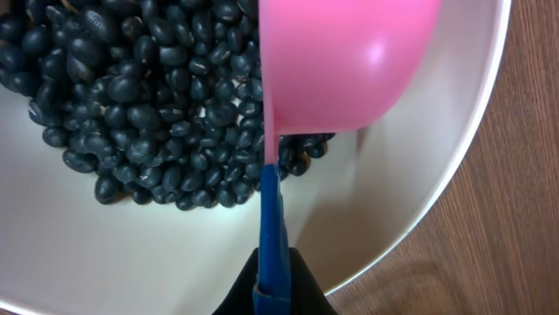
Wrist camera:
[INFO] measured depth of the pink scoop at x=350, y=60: 8.3 centimeters.
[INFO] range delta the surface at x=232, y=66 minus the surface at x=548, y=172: -10.7 centimeters.
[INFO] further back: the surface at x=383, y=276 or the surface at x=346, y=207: The surface at x=383, y=276.
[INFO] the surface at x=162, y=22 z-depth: 10.1 centimeters.
